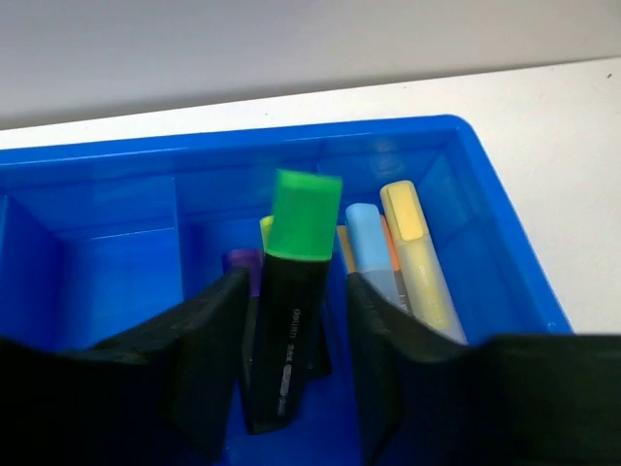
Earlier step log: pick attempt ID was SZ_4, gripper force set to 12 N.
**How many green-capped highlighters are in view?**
Just one

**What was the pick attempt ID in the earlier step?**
The pick attempt ID was SZ_4.

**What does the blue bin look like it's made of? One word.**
Plastic

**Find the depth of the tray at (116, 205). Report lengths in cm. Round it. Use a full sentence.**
The estimated depth of the tray at (116, 205) from the camera is 22 centimetres.

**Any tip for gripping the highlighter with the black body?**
Grip the body, not the cap

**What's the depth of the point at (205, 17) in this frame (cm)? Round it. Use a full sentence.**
The camera sees the point at (205, 17) at a depth of 25 centimetres.

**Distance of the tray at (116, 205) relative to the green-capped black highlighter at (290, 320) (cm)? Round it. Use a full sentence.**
A straight line from the green-capped black highlighter at (290, 320) to the tray at (116, 205) would be 14 centimetres long.

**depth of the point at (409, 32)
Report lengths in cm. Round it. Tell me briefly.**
The depth of the point at (409, 32) is 31 centimetres.

